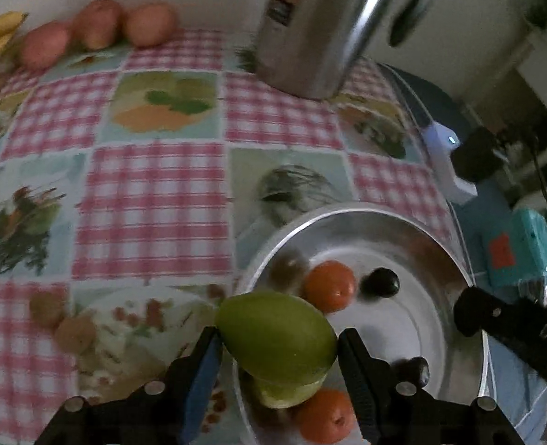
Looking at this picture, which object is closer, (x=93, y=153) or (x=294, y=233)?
(x=294, y=233)

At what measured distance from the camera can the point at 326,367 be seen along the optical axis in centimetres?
10.2

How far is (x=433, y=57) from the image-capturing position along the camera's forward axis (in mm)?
414

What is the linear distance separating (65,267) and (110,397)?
97 millimetres

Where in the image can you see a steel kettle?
(327, 10)

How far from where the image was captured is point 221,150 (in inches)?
9.57

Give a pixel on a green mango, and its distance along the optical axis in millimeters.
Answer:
[276,334], 97 millimeters

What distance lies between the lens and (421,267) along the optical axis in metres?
0.231

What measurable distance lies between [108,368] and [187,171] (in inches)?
6.36

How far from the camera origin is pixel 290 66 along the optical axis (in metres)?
0.280

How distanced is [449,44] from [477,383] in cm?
54.6

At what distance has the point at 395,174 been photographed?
0.952ft

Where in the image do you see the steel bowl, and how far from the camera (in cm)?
[424, 233], 22.2 cm

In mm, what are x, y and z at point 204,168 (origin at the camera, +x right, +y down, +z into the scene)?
(-58, -46, 231)

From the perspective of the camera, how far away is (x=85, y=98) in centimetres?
23.5

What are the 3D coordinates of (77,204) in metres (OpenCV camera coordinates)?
(-0.156, -0.020, 0.189)

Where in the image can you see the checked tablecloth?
(156, 200)

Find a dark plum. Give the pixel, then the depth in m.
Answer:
(381, 282), 0.204 m

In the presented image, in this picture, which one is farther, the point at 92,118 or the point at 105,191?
the point at 92,118

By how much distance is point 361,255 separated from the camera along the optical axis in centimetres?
22.8

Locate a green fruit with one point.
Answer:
(284, 391)

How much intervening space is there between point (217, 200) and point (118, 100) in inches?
6.37
